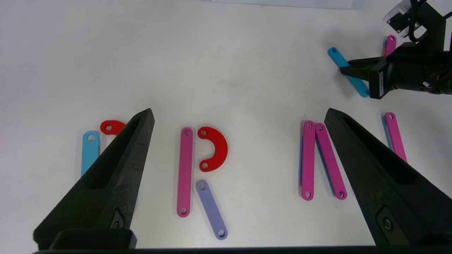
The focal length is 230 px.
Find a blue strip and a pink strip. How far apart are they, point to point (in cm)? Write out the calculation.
Blue strip: at (334, 55), depth ~ 43.9 cm
Pink strip: at (184, 187), depth ~ 32.7 cm
Gap in the image plane ~ 35.3 cm
Depth gap = 43.9 - 32.7 = 11.2 cm
Total distance = sqrt(gap in the image plane**2 + depth gap**2) = sqrt(35.3**2 + 11.2**2) = 37.0 cm
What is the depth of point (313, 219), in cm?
35.7
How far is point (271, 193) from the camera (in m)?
0.354
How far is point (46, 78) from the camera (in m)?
0.332
